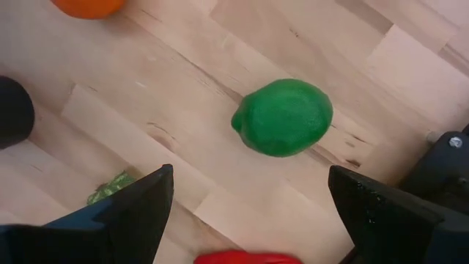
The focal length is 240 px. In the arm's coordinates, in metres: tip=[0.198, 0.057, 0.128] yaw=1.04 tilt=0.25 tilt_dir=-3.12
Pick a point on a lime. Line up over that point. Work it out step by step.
Lime: pixel (283, 118)
Spot straight below the gripper: (260, 140)
Gap right in the image ~ 0.019 m
Gap up in the image ~ 0.018 m
Image right, in the arm's axes = (cos(yaw), sin(yaw)) = (cos(1.04), sin(1.04)) = (0.506, 0.862)
Image up, in the arm's axes = (-sin(yaw), cos(yaw)) = (-0.862, 0.506)
Move = gap right * image right + gap up * image up = 0.019 * (0.506, 0.862) + 0.018 * (-0.862, 0.506) = (-0.006, 0.025) m
Target = tip + move = (0.198, 0.057) + (-0.006, 0.025) = (0.192, 0.082) m
Distance to move = sqrt((-0.006)**2 + 0.025**2) = 0.026 m
Lined up before the move (within 0.02 m)? 0.026 >= 0.02, so no
